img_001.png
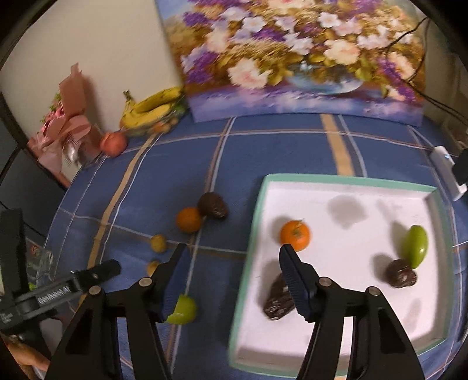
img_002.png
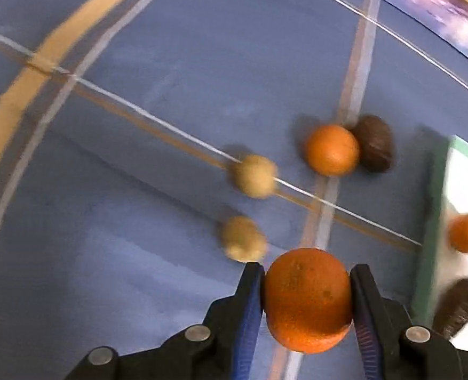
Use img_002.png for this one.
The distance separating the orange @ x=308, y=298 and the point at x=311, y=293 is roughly 0.2 cm.
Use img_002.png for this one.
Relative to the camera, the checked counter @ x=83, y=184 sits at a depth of 18.5 cm.
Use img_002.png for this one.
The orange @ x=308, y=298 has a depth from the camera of 9.6 cm.
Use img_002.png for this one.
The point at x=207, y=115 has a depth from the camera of 21.7 cm.
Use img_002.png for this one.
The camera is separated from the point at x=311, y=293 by 9.7 cm.
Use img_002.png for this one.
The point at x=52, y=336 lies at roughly 15.3 cm from the camera.
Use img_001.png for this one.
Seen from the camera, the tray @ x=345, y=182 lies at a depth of 20.1 cm.
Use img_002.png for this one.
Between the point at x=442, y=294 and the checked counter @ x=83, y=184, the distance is 26.2 cm.
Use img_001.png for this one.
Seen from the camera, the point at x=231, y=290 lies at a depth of 19.0 cm.
